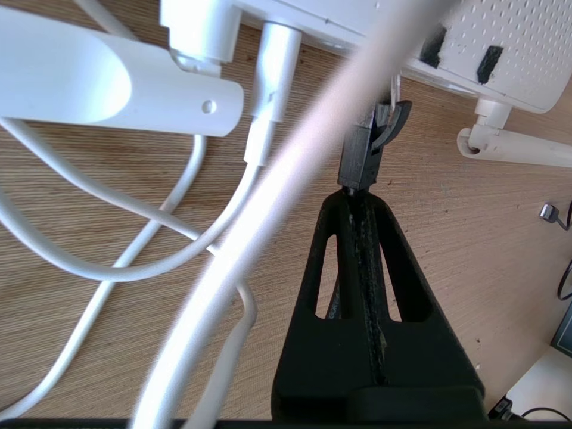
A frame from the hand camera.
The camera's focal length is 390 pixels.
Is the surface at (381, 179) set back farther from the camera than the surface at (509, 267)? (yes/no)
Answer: No
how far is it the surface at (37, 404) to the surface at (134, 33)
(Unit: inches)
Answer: About 4.1in
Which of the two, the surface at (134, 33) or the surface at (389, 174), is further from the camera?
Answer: The surface at (389, 174)
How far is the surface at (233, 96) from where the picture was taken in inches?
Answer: About 3.4in
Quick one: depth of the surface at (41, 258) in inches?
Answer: About 3.9in
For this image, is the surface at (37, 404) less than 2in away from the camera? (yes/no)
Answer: No
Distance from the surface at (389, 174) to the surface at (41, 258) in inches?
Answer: About 5.4in
